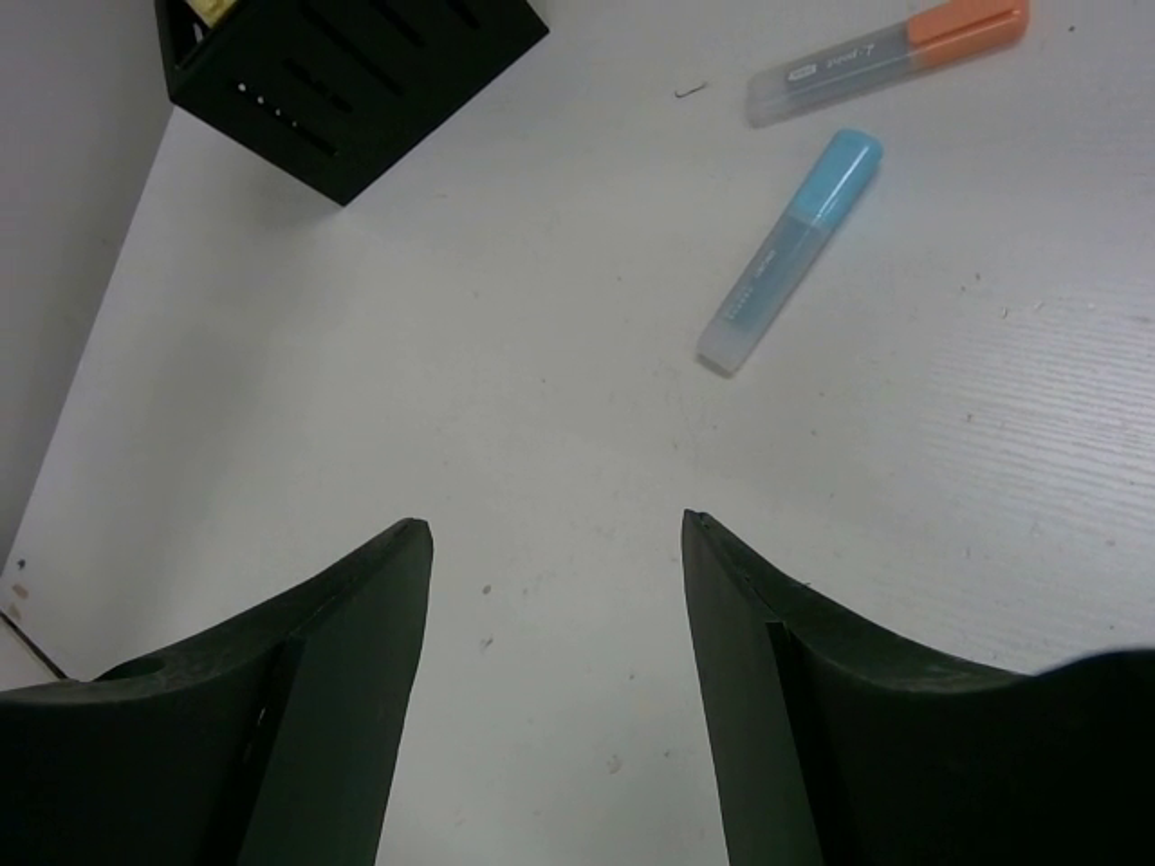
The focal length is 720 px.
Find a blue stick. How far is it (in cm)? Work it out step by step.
Position in the image: (789, 253)
Edges: (713, 367), (867, 135)
Size in the image = √((867 − 713)² + (367 − 135)²) = 278 px
Physical size ≈ 11.9 cm
Distance from the camera = focal length × physical size ÷ size in the image = 720 × 11.9 ÷ 278 = 30.8 cm
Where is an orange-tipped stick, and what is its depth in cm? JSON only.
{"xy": [888, 58], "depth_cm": 31.5}
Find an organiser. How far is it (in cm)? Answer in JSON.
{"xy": [354, 82], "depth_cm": 42.5}
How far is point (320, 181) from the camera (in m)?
0.478
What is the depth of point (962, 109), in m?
0.305
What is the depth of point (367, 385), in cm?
45.5
